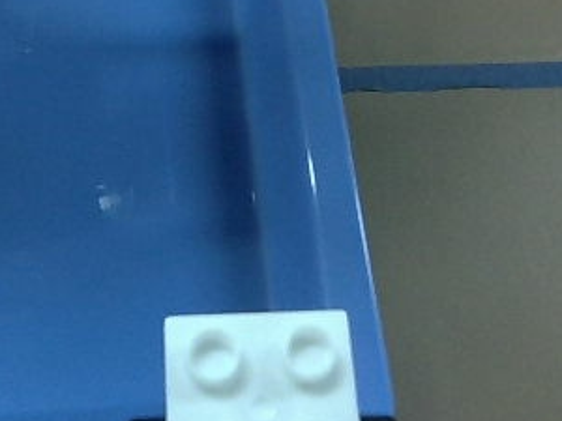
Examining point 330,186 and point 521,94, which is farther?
point 521,94

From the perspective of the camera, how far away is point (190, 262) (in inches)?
10.32

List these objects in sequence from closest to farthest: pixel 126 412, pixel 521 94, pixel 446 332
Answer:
pixel 126 412 → pixel 446 332 → pixel 521 94

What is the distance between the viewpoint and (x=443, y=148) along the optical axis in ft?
0.951

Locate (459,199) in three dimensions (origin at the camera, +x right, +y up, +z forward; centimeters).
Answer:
(5.6, 0.4, 28.4)

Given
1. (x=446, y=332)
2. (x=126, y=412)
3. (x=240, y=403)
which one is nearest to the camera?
(x=240, y=403)

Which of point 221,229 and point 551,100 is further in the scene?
point 551,100

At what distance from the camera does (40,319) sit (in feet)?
0.820

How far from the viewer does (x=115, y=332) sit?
0.825 feet

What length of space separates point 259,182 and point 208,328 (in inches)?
5.18

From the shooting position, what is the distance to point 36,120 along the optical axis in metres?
0.274

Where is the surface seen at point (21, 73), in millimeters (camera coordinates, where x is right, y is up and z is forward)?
(-85, 45, 279)

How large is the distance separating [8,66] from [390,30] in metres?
0.132

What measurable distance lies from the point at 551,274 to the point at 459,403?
2.02 inches

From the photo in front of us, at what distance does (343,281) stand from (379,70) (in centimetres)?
9.5

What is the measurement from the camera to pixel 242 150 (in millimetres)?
278

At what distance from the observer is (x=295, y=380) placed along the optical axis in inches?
5.64

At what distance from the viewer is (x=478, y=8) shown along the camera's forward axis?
314 millimetres

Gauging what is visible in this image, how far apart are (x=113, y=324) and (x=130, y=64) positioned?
0.291 feet

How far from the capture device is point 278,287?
259mm

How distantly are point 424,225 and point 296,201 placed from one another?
0.159 ft

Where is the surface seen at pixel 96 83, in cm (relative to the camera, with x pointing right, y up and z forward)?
(-6.1, 4.2, 28.2)

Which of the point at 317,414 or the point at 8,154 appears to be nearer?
the point at 317,414
